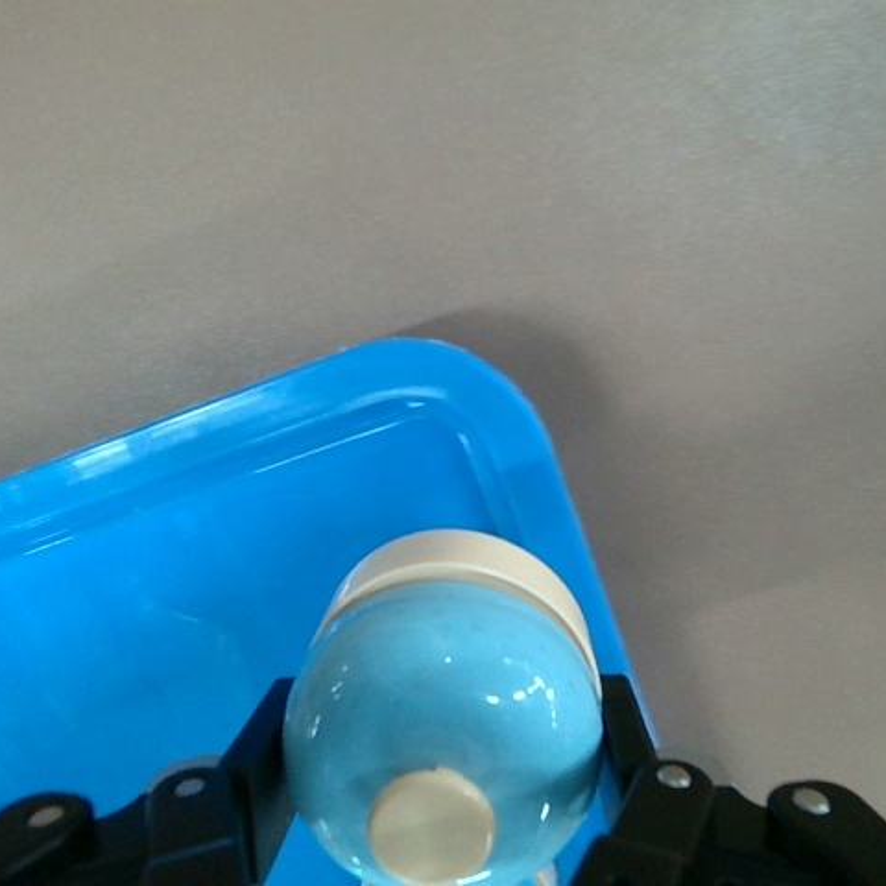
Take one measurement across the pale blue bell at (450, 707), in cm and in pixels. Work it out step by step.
Actual span ~ 5.5 cm
Opposite edges: (287, 707), (602, 707)
Span in pixels = 602 - 287 = 315 px
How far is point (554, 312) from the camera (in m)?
0.19
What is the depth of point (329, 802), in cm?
11.5
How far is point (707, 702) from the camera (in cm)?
22.1
